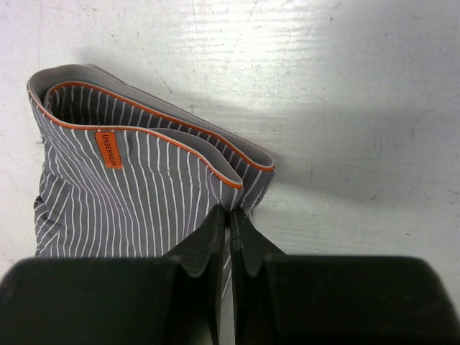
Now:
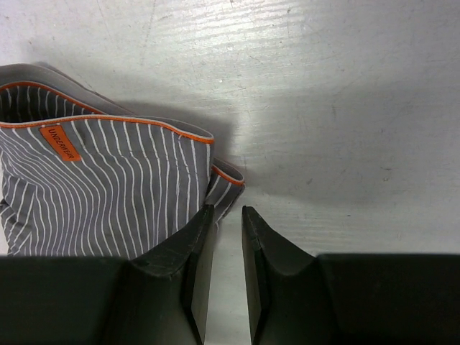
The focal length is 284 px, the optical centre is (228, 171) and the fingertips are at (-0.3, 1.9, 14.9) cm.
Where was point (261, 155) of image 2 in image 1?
[330, 167]
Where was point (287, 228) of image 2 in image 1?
[340, 241]
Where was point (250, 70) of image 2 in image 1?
[335, 85]
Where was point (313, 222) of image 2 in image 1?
[369, 237]
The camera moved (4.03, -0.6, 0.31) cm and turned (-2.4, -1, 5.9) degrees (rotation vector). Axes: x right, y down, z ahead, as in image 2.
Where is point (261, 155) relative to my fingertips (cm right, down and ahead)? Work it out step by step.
Same point in image 1: (330, 167)
Lens distortion: small
Corrected for the turn = (330, 167) rotated by (2.4, 1, -5.9) degrees = (334, 144)
Disparity in x = 334 − 261 = 73 px
Pixels from centre = 334 − 228 = 106 px
Depth = (focal length × move right − pixels from centre × move ahead) ÷ disparity = (284 × 4.03 − 106 × 0.31) ÷ 73 = (1144.52 − 32.86) ÷ 73 = 1111.66 ÷ 73 = 15.2 cm
Right of the camera = (x − centre x) × depth ÷ focal length = (261 − 228) × 15.2 ÷ 284 = 1.8 cm
Down from the camera = (y − centre y) × depth ÷ focal length = (155 − 171) × 15.2 ÷ 284 = -0.9 cm
Offset = (right, down, depth) − fingertips = (1.8, -0.9, 15.2) − (-0.3, 1.9, 14.9) = (2.1, -2.8, 0.3) cm
Would the fingertips close on that exact spot? no
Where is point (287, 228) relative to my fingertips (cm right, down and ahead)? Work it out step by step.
Same point in image 1: (340, 241)
Lens distortion: small
Corrected for the turn = (340, 241) rotated by (2.4, 1, -5.9) degrees = (351, 217)
Disparity in x = 351 − 287 = 64 px
Pixels from centre = 351 − 228 = 123 px
Depth = (focal length × move right − pixels from centre × move ahead) ÷ disparity = (284 × 4.03 − 123 × 0.31) ÷ 64 = (1144.52 − 38.13) ÷ 64 = 1106.39 ÷ 64 = 17.3 cm
Right of the camera = (x − centre x) × depth ÷ focal length = (287 − 228) × 17.3 ÷ 284 = 3.6 cm
Down from the camera = (y − centre y) × depth ÷ focal length = (228 − 171) × 17.3 ÷ 284 = 3.5 cm
Offset = (right, down, depth) − fingertips = (3.6, 3.5, 17.3) − (-0.3, 1.9, 14.9) = (3.9, 1.6, 2.4) cm
Would the fingertips close on that exact spot? no
